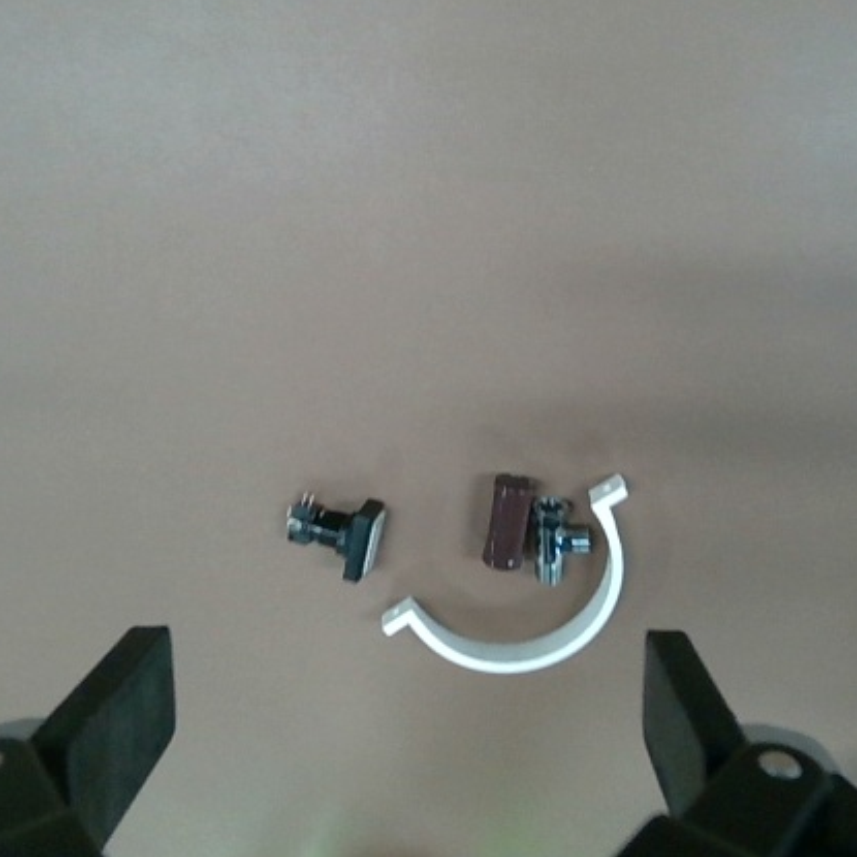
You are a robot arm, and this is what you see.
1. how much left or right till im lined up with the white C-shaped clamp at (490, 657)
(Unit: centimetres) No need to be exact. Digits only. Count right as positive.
+3
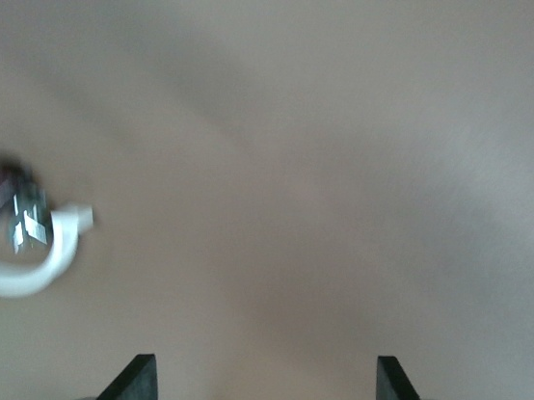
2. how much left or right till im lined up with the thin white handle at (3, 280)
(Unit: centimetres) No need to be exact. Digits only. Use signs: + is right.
-28
